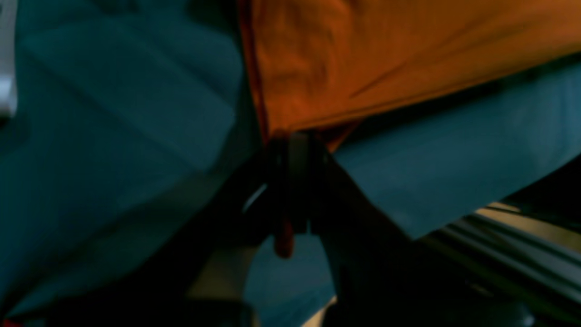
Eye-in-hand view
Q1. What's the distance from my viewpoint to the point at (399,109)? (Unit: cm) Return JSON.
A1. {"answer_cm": 15.7}

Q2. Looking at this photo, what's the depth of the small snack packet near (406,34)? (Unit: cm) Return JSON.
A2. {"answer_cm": null}

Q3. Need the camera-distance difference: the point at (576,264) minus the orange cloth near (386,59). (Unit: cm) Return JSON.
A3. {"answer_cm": 8.7}

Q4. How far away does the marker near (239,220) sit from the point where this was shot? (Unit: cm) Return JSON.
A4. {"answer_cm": null}

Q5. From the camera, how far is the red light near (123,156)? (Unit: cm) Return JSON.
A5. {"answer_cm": null}

